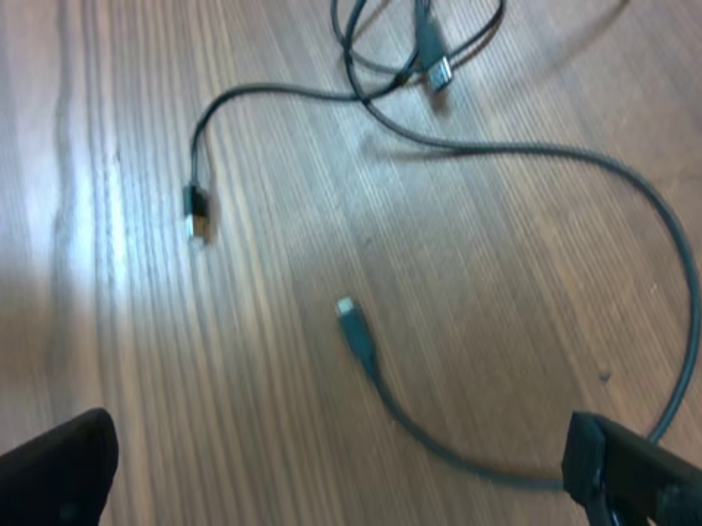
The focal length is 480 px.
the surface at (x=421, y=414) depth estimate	22.7 cm
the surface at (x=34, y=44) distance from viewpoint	31.6 cm
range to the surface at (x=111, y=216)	27.6 cm
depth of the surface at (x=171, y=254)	26.5 cm
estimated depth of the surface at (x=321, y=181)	26.2 cm
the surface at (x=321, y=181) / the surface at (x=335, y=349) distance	9.2 cm
